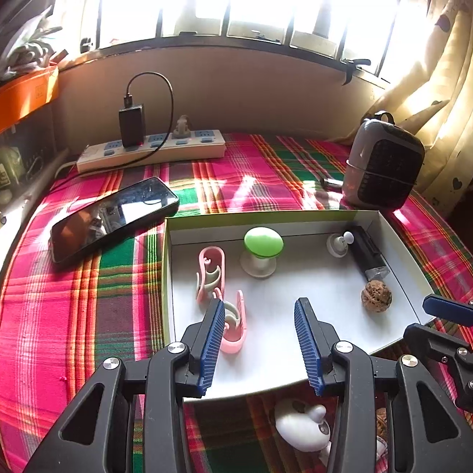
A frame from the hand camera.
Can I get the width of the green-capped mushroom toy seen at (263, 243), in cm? 2.6 cm
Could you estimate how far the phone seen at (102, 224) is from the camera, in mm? 198 mm
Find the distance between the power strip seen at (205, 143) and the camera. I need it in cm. 32.4 cm
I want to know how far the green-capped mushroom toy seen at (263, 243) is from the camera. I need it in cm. 18.5 cm
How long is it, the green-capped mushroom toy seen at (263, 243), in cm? 4.5 cm
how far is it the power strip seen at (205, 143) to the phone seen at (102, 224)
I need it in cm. 20.6 cm
